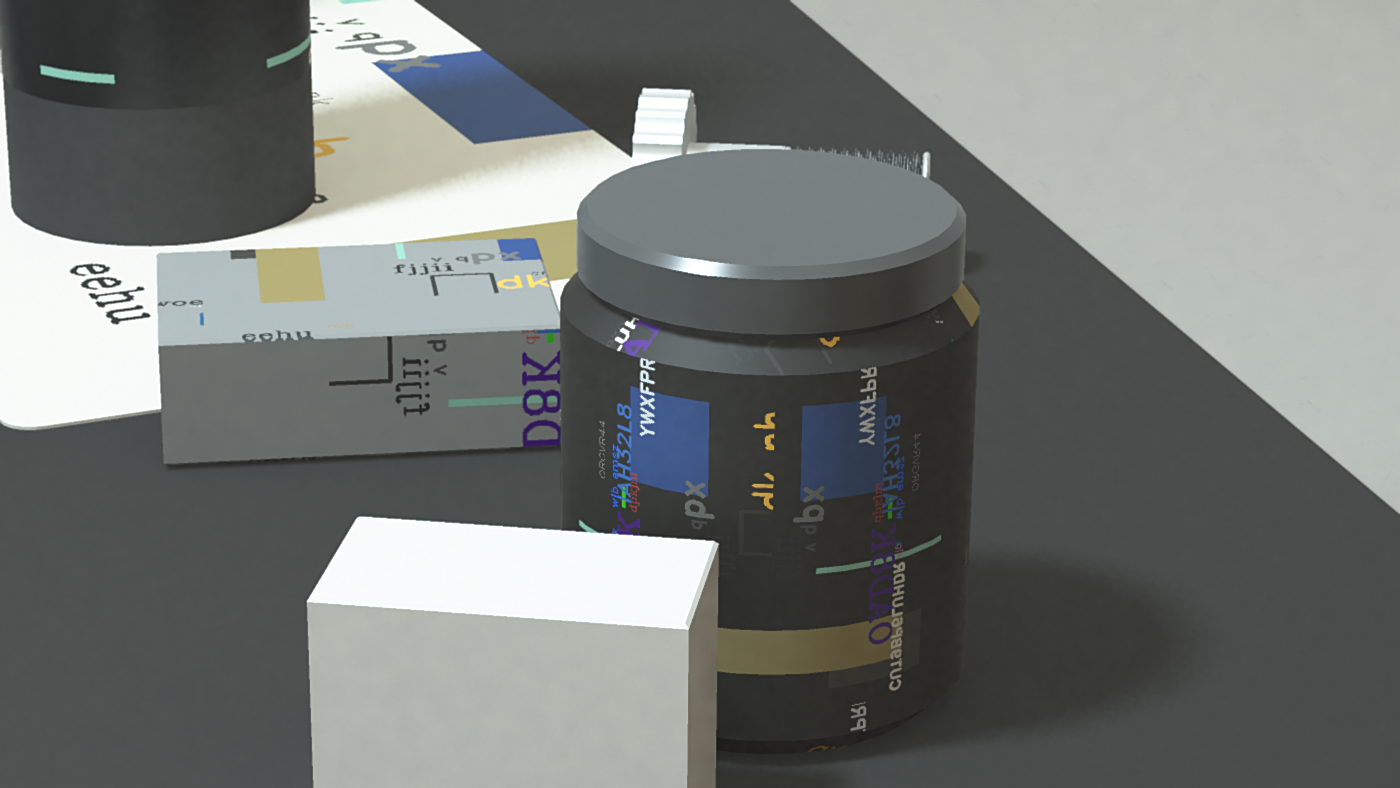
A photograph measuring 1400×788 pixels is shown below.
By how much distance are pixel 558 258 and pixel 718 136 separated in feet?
0.415

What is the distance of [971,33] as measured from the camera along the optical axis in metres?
4.352

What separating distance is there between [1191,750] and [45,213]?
419 millimetres

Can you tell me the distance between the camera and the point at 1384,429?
10.287 feet

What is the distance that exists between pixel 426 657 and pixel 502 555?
2.8 cm

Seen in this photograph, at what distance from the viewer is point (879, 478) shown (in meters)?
0.671

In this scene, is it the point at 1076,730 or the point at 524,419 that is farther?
the point at 524,419

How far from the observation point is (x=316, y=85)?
112.1 cm

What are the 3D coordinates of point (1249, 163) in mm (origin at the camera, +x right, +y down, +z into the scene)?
(611, -256, 3866)

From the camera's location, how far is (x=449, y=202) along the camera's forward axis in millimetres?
1012

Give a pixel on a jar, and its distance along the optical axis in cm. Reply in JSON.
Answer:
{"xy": [784, 422], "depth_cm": 66.1}

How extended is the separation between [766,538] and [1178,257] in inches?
115.85

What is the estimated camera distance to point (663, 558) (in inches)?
25.57

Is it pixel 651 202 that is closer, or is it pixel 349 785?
pixel 349 785

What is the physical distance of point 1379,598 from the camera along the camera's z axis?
76.5 cm

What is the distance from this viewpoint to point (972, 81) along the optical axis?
4.155 m

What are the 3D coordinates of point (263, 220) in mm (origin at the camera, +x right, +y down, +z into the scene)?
(-124, -49, 985)

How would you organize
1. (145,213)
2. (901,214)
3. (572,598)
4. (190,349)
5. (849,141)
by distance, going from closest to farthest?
(572,598) < (901,214) < (190,349) < (145,213) < (849,141)
